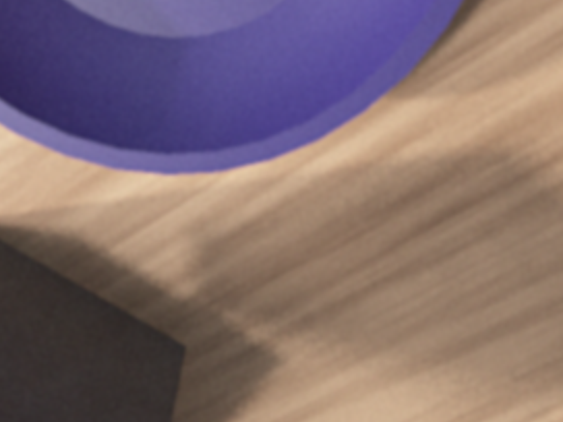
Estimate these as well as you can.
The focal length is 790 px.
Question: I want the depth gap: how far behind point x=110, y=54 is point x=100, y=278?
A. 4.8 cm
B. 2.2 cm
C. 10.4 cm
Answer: B. 2.2 cm

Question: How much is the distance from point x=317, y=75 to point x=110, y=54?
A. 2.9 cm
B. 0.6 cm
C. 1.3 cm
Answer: A. 2.9 cm

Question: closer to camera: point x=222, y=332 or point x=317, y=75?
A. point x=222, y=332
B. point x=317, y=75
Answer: B. point x=317, y=75

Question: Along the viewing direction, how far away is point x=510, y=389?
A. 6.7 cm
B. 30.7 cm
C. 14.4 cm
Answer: C. 14.4 cm

